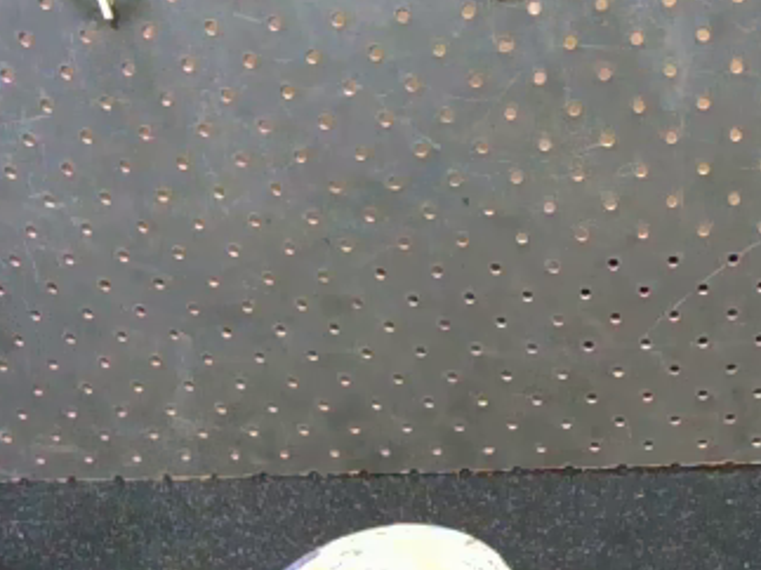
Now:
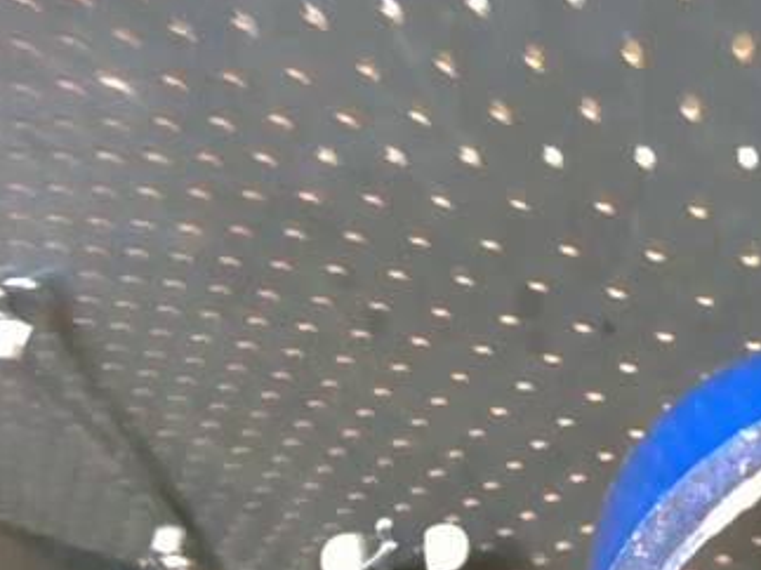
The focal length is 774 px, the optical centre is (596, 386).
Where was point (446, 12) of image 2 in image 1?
out of view
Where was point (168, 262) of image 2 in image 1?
out of view
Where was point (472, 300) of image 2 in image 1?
out of view
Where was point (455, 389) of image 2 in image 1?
out of view
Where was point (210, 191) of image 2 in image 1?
out of view
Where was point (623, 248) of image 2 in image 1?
out of view
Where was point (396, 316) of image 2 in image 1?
out of view
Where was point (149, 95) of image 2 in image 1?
out of view
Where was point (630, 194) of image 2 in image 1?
out of view
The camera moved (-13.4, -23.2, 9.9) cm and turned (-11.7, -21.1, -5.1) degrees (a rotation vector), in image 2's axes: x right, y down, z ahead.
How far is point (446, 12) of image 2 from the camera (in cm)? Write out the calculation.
Match in image 1: out of view, so can't triangulate
Depth ≈ 19.9 cm
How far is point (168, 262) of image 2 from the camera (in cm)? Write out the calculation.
Match in image 1: out of view, so can't triangulate
Depth ≈ 30.1 cm
